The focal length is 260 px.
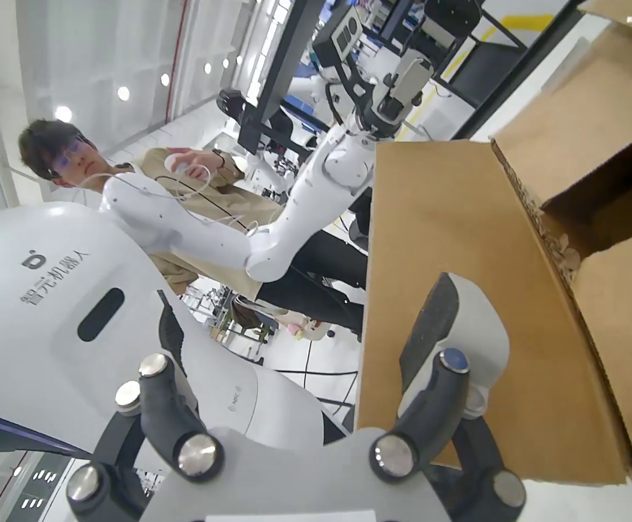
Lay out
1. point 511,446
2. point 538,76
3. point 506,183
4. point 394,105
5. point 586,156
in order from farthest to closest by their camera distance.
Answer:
point 538,76
point 394,105
point 506,183
point 586,156
point 511,446

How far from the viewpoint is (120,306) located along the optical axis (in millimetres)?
309

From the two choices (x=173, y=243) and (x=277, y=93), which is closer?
(x=173, y=243)

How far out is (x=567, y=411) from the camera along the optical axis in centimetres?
12.9

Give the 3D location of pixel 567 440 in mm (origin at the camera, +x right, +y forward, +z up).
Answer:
(122, 121, -87)

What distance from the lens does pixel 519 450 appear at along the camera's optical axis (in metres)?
0.125

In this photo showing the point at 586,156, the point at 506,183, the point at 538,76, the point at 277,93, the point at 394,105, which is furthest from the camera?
the point at 277,93

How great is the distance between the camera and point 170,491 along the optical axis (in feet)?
0.188

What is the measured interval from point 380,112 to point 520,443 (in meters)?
0.340

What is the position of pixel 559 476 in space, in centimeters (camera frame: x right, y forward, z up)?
(11.3, 11.4, -10.0)

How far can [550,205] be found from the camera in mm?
206

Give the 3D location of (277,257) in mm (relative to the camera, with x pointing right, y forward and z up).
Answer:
(-91, 594, -4)

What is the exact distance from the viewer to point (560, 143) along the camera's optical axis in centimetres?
20.5

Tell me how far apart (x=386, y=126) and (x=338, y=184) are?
0.534 feet

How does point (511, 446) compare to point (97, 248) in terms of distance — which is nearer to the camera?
point (511, 446)

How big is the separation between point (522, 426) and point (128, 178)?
24.16 inches

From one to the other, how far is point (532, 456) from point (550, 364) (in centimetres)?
5.0

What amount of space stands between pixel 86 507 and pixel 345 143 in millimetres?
453

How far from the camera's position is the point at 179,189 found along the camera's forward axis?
2.935 feet

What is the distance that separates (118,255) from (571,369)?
0.445 meters

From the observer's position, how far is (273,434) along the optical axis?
1.287 feet

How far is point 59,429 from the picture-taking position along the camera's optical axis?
241mm
